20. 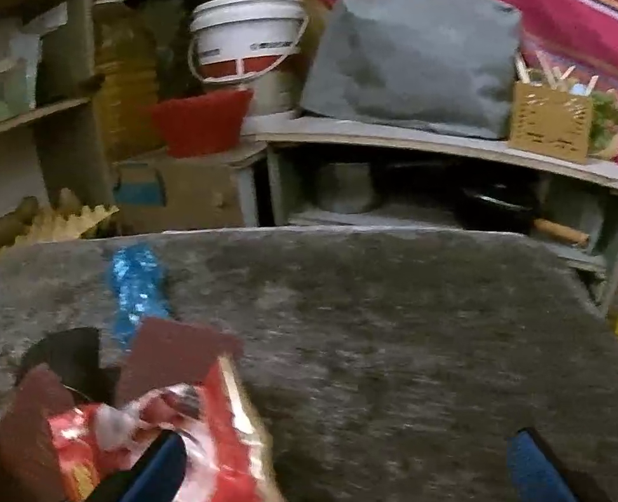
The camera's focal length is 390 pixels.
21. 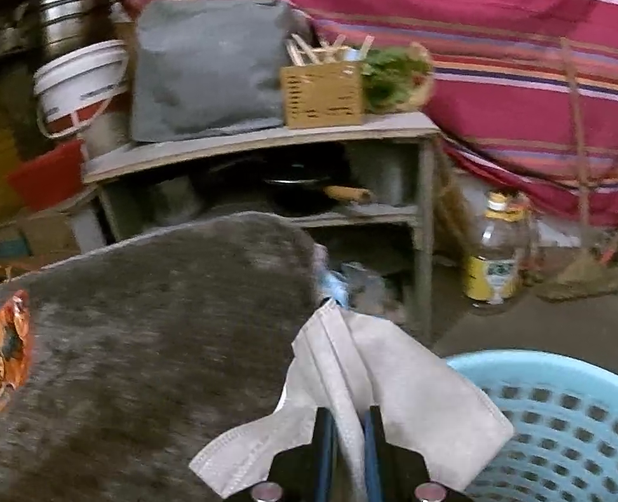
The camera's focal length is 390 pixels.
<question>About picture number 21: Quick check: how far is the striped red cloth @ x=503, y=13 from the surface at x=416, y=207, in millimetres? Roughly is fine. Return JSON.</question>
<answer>{"result_mm": 695}</answer>
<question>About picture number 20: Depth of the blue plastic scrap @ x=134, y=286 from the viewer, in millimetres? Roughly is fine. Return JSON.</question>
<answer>{"result_mm": 300}</answer>
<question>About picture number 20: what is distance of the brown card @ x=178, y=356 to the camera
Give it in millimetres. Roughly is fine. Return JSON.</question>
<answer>{"result_mm": 181}</answer>
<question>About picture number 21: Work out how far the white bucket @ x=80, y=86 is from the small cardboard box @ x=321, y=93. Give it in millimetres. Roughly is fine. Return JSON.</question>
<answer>{"result_mm": 692}</answer>
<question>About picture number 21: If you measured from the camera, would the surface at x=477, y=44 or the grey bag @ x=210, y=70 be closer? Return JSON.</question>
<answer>{"result": "grey bag @ x=210, y=70"}</answer>
